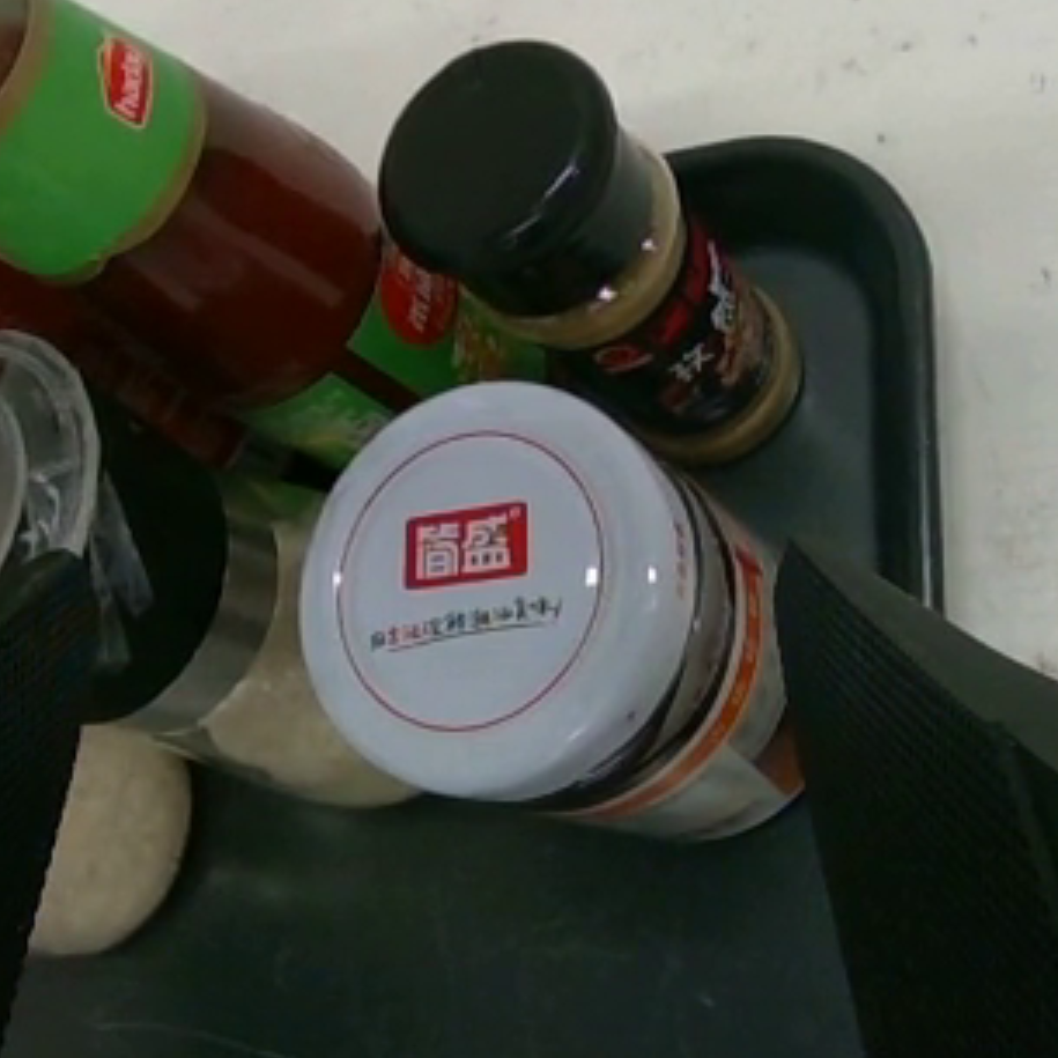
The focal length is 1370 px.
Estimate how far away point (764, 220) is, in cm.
29.8
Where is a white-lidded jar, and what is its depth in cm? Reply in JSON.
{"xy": [535, 619], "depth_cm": 19.1}
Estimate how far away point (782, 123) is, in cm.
31.3
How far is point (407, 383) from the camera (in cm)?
25.8
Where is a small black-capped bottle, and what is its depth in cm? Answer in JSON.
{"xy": [515, 185], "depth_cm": 20.8}
